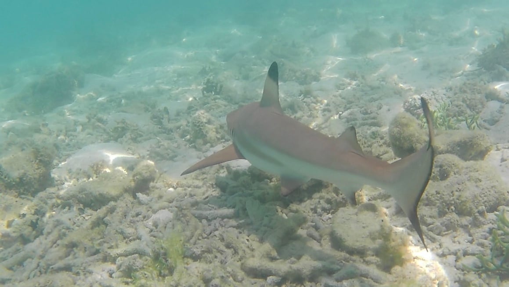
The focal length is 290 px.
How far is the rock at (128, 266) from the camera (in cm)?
303.9
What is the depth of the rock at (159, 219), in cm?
384.8
